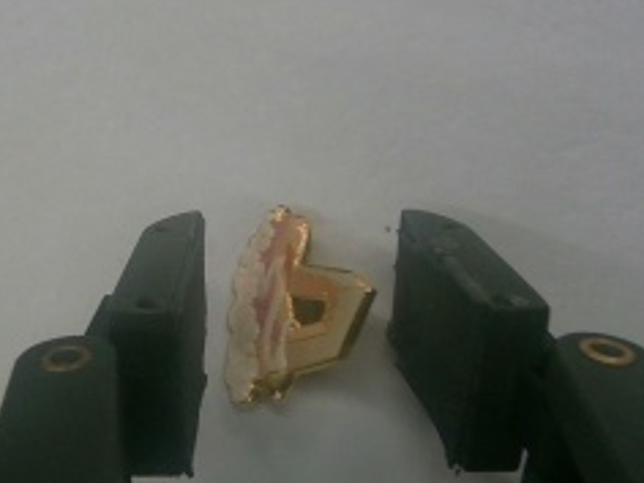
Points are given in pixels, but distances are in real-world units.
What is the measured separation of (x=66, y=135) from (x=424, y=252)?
9.9 cm

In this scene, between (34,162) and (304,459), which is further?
(34,162)

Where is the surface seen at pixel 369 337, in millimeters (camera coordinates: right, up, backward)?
(9, -18, -114)

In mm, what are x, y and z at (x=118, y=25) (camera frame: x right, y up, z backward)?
(-53, 56, -152)

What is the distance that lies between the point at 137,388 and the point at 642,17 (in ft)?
0.389

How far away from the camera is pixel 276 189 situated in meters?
0.128

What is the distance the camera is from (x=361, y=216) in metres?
0.123

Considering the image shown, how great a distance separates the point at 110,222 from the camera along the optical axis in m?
0.133

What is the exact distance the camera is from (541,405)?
7.5 centimetres

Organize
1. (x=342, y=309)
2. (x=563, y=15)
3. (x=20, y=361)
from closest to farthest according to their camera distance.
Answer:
1. (x=20, y=361)
2. (x=342, y=309)
3. (x=563, y=15)

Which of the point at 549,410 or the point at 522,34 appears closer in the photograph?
the point at 549,410

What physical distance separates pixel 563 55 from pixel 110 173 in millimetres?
101

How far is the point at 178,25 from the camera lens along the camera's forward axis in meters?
0.148

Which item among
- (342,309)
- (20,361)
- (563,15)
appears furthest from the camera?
(563,15)

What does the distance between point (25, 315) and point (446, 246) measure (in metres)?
0.095

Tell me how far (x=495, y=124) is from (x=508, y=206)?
0.018 meters

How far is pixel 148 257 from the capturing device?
0.087 m

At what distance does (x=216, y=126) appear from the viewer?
0.136m

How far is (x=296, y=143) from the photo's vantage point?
0.131 meters

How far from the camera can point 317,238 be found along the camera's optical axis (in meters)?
0.123

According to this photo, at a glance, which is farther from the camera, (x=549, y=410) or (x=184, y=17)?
(x=184, y=17)

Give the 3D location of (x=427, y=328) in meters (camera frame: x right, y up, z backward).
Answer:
(0.015, -0.013, -0.088)

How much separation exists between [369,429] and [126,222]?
7.0cm
